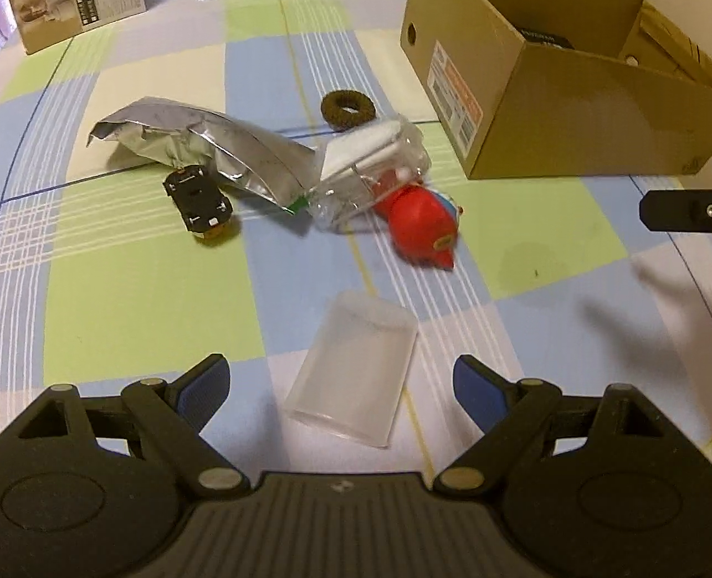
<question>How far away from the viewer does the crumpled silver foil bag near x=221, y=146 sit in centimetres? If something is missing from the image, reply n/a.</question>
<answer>Roughly 23.7 cm.</answer>
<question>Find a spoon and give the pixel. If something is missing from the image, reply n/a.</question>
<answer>n/a</answer>
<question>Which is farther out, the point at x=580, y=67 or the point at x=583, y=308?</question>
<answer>Farther: the point at x=583, y=308</answer>
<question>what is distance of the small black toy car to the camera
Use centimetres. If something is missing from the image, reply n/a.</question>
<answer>25.3 cm, roughly.</answer>
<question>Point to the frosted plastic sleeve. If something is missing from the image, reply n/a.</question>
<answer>x=354, y=379</answer>
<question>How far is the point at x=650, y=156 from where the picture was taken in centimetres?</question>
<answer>Its depth is about 31.5 cm.</answer>
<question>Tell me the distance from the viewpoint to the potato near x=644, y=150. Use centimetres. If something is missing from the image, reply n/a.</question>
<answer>n/a</answer>
